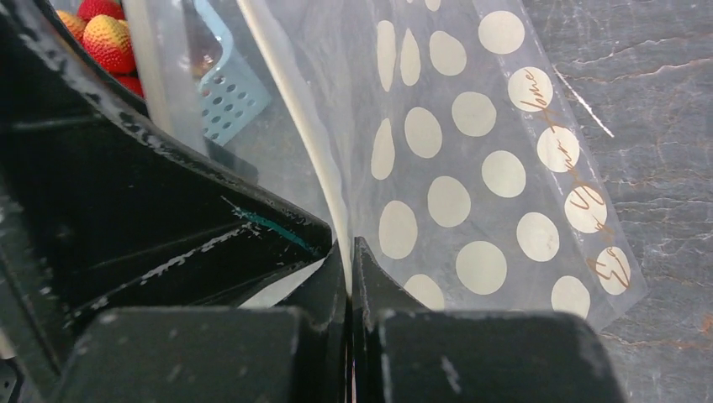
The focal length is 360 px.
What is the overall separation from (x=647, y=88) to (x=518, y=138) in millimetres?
92

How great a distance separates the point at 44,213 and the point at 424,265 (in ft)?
0.787

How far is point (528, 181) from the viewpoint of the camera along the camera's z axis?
0.265m

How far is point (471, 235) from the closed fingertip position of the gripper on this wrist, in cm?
15.3

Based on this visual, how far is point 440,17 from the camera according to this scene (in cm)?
29.9

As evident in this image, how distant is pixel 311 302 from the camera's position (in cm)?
8.2

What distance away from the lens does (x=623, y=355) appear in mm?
236

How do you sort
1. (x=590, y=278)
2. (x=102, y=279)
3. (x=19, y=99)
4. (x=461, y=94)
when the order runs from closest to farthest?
1. (x=19, y=99)
2. (x=102, y=279)
3. (x=590, y=278)
4. (x=461, y=94)

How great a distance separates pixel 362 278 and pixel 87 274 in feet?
0.218

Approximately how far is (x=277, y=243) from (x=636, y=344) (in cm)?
25.2

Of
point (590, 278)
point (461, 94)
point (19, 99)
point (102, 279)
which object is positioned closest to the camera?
point (19, 99)

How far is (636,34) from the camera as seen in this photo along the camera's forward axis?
0.261m

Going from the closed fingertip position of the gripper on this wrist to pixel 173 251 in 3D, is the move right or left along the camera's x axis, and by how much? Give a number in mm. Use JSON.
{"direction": "left", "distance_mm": 47}

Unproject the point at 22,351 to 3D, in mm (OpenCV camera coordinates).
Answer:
(-67, 30, 73)

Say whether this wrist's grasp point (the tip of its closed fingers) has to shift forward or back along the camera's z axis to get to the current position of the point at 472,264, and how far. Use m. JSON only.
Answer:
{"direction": "forward", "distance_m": 0.120}

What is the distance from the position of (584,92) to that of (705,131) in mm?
77

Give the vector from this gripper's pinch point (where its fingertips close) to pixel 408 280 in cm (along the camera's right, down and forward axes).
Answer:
(4.3, 4.3, 12.9)

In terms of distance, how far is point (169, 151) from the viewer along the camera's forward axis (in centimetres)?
8.6

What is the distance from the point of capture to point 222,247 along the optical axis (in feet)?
0.349

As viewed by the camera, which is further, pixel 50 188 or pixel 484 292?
pixel 484 292

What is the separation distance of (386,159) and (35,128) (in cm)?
24.2

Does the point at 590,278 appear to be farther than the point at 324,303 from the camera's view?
Yes

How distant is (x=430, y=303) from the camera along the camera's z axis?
273 millimetres

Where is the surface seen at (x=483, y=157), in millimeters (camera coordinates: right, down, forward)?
(98, -35, 277)

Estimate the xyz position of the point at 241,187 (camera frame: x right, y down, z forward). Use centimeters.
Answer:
(-3.2, -0.4, 10.3)

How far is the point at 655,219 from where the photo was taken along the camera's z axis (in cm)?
24.2

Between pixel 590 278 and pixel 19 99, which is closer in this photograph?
pixel 19 99
